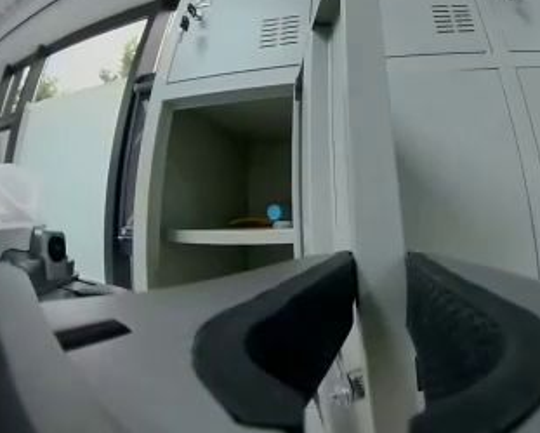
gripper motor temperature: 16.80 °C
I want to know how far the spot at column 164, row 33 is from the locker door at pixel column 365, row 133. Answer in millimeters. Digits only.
1915
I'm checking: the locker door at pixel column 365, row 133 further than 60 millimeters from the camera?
Yes
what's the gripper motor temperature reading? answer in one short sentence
the gripper motor temperature reads 16.80 °c.
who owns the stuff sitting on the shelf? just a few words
can't tell from the photo
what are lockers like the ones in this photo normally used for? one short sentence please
they're used for storing belongings securely.
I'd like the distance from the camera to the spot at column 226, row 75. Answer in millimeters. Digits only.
397
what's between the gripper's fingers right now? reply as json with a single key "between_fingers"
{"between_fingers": "upright edge of a pale panel"}
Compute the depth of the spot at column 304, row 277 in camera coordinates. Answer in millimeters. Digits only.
98
